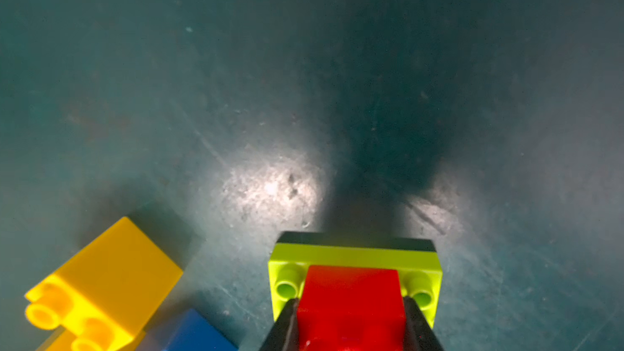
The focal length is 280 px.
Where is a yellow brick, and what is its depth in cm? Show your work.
Pixel: (103, 294)
Edges: (69, 260), (141, 330)
Span in the image = sqrt((141 - 69)^2 + (330 - 260)^2) = 100 px
Physical span ≈ 3.2 cm
Distance from the camera = focal length * physical span / span in the image = 280 * 3.2 / 100 = 9.0 cm
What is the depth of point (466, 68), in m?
0.086
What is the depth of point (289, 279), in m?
0.098
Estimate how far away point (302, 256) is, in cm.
10.0
